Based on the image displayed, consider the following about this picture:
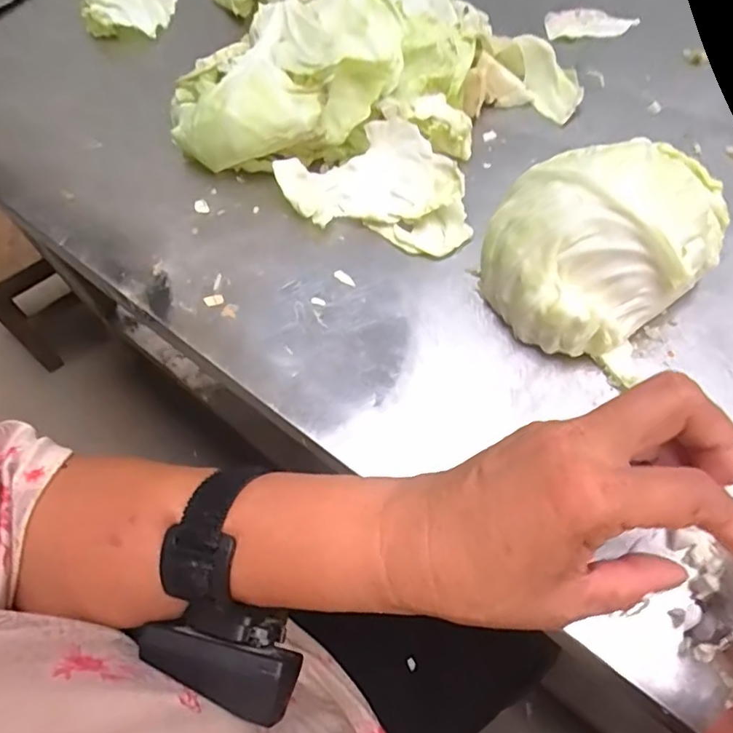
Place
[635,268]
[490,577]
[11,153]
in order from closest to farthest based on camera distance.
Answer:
[490,577] < [635,268] < [11,153]

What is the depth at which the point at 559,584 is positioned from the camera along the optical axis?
19.9 cm

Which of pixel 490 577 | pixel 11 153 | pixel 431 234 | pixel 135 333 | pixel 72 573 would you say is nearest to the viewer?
pixel 490 577

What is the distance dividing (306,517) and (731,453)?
168 mm

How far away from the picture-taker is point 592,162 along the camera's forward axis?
0.286 metres

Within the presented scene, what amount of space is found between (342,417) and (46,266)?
102.8 centimetres

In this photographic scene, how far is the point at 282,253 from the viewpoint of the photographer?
353 millimetres

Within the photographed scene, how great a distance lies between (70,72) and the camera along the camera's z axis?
1.771 feet

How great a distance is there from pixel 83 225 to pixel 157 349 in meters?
0.698

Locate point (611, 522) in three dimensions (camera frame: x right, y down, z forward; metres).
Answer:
(0.083, 0.053, 0.188)

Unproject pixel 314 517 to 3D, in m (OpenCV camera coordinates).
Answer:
(-0.022, 0.062, 0.231)

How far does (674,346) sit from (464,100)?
0.230 m

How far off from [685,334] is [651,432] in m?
0.137

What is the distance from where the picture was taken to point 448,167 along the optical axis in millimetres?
356

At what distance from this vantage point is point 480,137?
0.409 m

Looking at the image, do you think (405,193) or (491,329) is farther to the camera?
(405,193)

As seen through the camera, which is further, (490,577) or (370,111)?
(370,111)

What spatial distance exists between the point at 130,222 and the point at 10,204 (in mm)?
91

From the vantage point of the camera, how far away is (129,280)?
35.1 cm

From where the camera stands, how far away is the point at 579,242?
275mm

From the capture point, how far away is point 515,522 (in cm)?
19.5

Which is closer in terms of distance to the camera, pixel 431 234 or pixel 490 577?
pixel 490 577

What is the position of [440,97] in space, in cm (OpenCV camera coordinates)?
(5.2, -19.0, 40.8)
